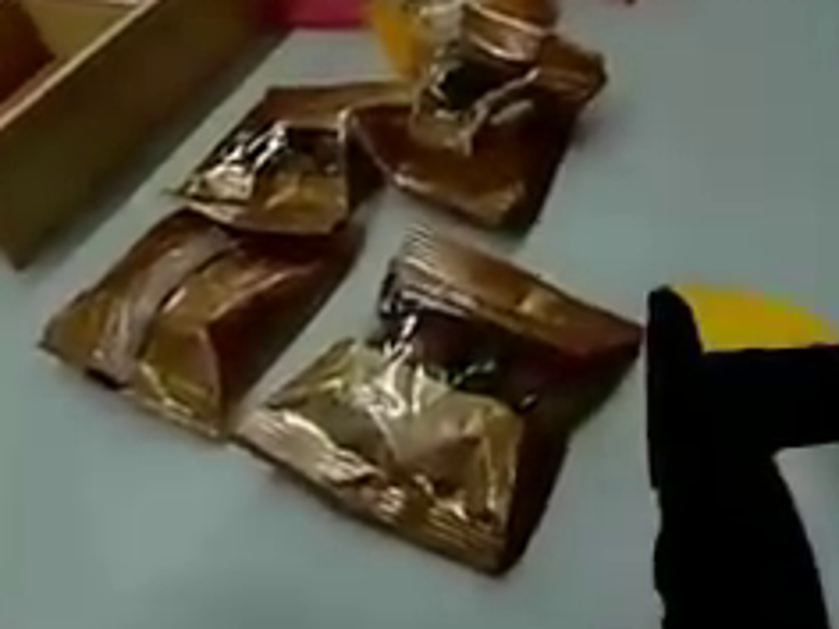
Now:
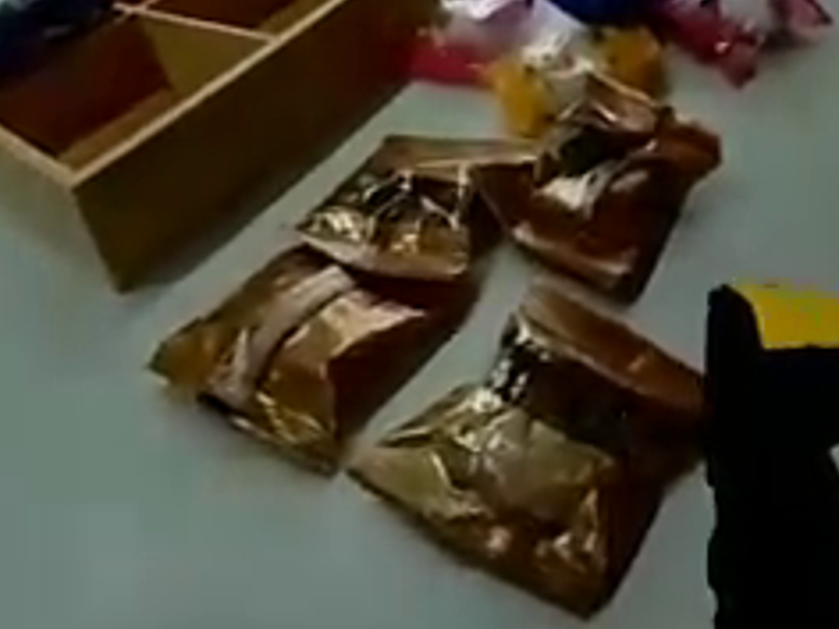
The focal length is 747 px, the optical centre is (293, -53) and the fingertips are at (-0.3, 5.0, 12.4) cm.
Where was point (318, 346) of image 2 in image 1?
[197, 310]
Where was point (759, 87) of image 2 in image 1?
[651, 2]
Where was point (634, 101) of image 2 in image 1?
[513, 29]
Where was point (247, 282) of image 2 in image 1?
[130, 251]
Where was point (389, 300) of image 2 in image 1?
[268, 256]
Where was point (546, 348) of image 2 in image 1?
[431, 296]
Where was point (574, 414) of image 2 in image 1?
[461, 362]
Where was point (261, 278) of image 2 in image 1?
[143, 246]
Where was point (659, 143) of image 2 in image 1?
[541, 71]
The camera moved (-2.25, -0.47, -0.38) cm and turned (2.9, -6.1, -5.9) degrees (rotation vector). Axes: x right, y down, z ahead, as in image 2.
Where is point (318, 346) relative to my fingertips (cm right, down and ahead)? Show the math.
In image 1: (197, 310)
Lens distortion: too large to triangulate
Depth ≈ 17.3 cm
Right of the camera ≈ 0.6 cm
Down from the camera ≈ 10.3 cm
From the fingertips = (right, down, depth) − fingertips = (0.6, 10.3, 17.3) − (-0.3, 5.0, 12.4) = (0.9, 5.3, 4.9) cm
Between the fingers? no
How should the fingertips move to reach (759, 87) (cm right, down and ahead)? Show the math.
In image 1: (651, 2)
Lens distortion: too large to triangulate
Depth ≈ 24.4 cm
Right of the camera ≈ 18.0 cm
Down from the camera ≈ 5.4 cm
From the fingertips = (right, down, depth) − fingertips = (18.0, 5.4, 24.4) − (-0.3, 5.0, 12.4) = (18.3, 0.4, 12.0) cm
Between the fingers? no
